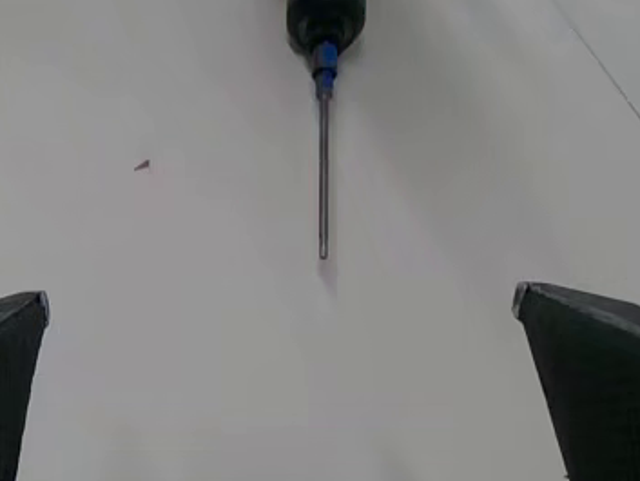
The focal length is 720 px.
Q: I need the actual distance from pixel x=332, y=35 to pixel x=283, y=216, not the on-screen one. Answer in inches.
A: 3.3 inches
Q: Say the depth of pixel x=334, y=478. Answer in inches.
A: 8.3 inches
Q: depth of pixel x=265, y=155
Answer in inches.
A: 10.7 inches
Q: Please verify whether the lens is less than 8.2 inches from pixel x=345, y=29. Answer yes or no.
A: no
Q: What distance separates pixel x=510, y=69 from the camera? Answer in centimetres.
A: 33.8 centimetres
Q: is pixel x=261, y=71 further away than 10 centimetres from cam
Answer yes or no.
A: yes
